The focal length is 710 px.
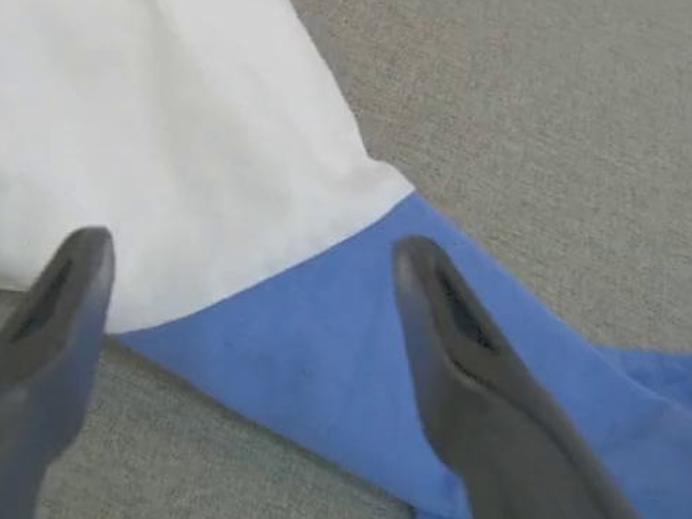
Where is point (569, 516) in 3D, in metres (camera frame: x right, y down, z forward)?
(0.020, 0.023, 0.072)

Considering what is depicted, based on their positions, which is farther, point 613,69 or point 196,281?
point 613,69

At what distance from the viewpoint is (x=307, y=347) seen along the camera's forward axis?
0.176 m

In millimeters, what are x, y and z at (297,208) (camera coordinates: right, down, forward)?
(-12, -12, 165)

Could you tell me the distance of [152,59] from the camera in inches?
6.15

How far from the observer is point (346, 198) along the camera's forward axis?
17.1cm

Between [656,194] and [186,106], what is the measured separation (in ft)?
0.618

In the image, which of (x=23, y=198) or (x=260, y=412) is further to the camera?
(x=260, y=412)

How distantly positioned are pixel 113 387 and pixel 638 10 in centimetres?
28.1

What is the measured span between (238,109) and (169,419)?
0.084m

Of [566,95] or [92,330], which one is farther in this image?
[566,95]

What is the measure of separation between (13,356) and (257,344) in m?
0.098

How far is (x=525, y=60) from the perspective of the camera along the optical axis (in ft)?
0.942

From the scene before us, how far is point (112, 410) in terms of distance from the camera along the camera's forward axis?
18.3 cm

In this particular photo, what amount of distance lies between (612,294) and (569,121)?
7.0 centimetres

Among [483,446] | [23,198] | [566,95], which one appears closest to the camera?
[483,446]

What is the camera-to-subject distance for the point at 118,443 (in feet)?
0.592

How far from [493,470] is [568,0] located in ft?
0.931

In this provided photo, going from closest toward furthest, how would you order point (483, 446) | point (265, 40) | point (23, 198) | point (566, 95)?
1. point (483, 446)
2. point (23, 198)
3. point (265, 40)
4. point (566, 95)

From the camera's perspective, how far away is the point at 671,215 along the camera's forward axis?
272 millimetres

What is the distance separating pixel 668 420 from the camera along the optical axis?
0.676ft

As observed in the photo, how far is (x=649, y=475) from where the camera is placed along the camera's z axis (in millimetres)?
201

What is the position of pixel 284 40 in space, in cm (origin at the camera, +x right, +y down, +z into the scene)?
(-1.5, -5.5, 17.4)
